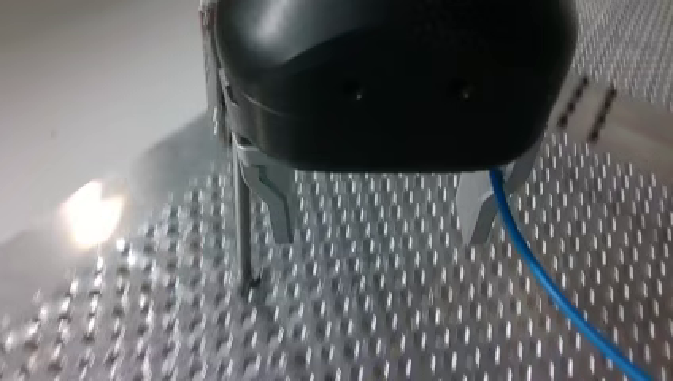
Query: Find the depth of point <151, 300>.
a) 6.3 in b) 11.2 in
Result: b)
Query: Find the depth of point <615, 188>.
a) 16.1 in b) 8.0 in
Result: a)
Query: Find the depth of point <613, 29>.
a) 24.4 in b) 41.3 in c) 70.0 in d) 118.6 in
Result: a)
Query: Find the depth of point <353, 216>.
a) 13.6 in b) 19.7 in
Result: a)
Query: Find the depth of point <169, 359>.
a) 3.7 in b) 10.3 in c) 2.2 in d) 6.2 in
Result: b)
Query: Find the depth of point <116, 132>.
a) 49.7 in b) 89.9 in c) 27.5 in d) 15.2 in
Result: d)
